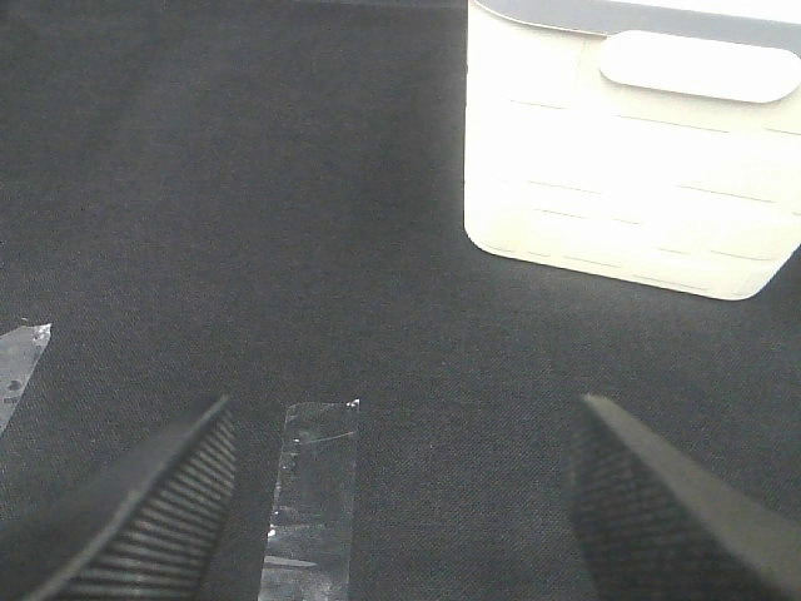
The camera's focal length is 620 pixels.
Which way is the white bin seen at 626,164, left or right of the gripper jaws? right
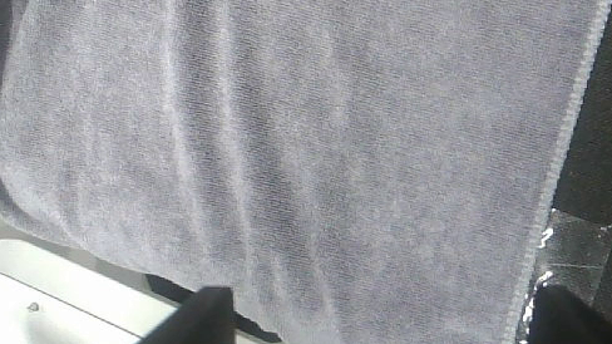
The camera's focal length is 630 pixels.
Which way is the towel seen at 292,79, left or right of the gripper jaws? left
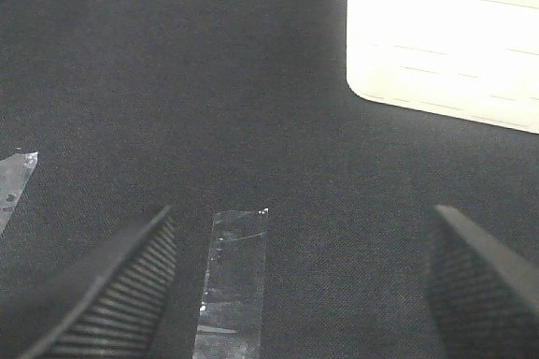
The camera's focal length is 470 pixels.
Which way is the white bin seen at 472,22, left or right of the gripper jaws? right
